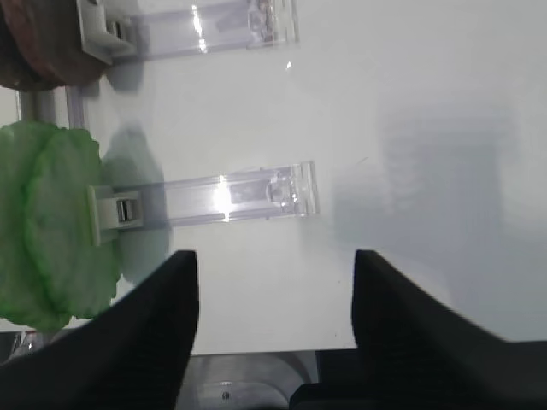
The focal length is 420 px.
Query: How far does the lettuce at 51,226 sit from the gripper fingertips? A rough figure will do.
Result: approx. 0.15 meters
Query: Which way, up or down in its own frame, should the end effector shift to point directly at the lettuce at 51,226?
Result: down
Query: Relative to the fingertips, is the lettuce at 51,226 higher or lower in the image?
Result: higher
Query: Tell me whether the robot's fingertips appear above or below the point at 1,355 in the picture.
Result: above
